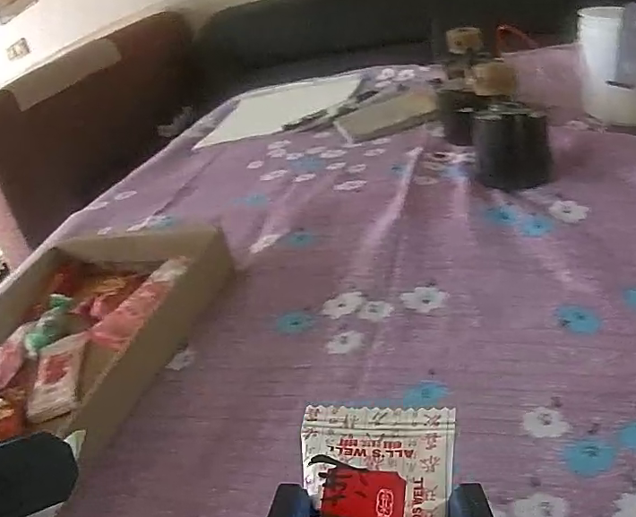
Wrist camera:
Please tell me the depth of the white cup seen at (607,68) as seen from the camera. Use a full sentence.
The white cup seen at (607,68) appears at a camera distance of 42.6 cm.

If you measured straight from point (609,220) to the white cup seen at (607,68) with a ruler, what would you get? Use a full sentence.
Measured point to point, point (609,220) and the white cup seen at (607,68) are 18.8 cm apart.

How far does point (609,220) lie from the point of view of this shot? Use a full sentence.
In this image, the depth of point (609,220) is roughly 33.0 cm.

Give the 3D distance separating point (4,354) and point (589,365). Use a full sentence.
In the real scene, point (4,354) and point (589,365) are separated by 39.5 cm, point to point.

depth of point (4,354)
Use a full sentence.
Point (4,354) sits 36.8 cm from the camera.

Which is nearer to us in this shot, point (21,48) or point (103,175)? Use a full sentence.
Between point (21,48) and point (103,175), the lens is nearest to point (103,175).

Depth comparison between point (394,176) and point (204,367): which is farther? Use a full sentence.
From the camera's viewpoint, the farther of point (394,176) and point (204,367) is point (394,176).

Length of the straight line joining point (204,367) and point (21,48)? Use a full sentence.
Measured in 3D, the distance from point (204,367) to point (21,48) is 269.8 cm.

